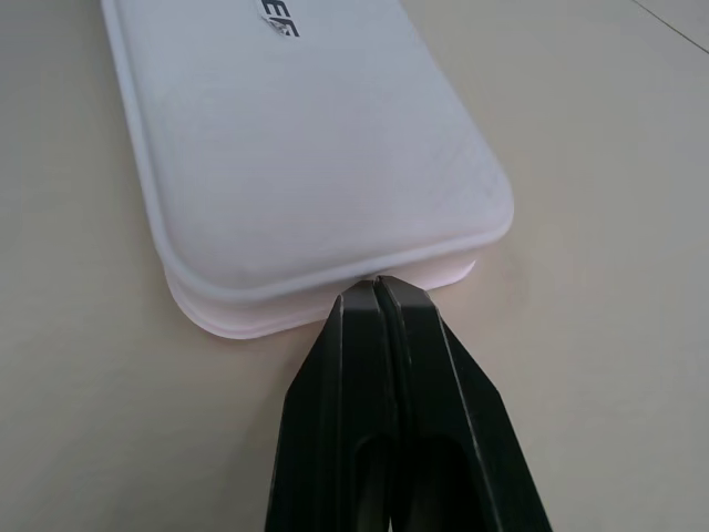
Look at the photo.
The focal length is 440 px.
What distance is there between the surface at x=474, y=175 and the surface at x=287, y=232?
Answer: 5.1 cm
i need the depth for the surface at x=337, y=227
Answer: 9.3 cm
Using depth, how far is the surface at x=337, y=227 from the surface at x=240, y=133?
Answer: 3.2 cm
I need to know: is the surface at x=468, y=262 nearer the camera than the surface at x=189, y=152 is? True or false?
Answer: false
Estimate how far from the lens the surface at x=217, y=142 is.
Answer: 9.7 cm
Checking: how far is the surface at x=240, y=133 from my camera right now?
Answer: 10.0 cm
